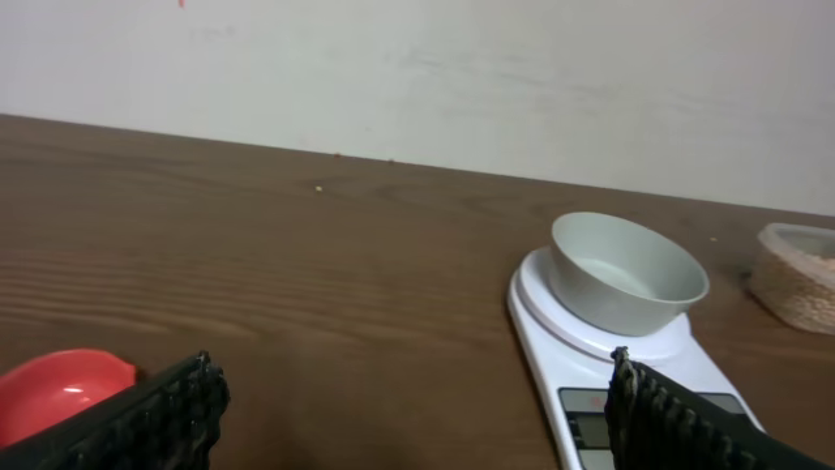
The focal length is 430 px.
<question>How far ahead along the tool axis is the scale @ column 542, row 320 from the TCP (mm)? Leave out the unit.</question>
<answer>193</answer>
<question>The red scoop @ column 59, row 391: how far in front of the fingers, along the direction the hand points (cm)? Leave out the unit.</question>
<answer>9.6</answer>
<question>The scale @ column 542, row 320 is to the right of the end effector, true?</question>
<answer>yes</answer>
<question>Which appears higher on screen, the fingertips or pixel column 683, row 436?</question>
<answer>the fingertips</answer>
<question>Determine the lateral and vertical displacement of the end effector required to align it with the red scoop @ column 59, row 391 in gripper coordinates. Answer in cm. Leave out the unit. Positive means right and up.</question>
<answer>(-19.6, -10.4)</answer>
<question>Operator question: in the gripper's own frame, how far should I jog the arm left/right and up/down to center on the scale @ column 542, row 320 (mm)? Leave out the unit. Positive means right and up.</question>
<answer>(93, -129)</answer>
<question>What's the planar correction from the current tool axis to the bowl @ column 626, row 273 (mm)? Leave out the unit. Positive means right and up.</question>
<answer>(184, -124)</answer>
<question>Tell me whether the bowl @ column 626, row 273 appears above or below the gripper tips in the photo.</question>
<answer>above</answer>
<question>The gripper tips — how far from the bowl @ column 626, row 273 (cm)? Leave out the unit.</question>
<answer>33.8</answer>
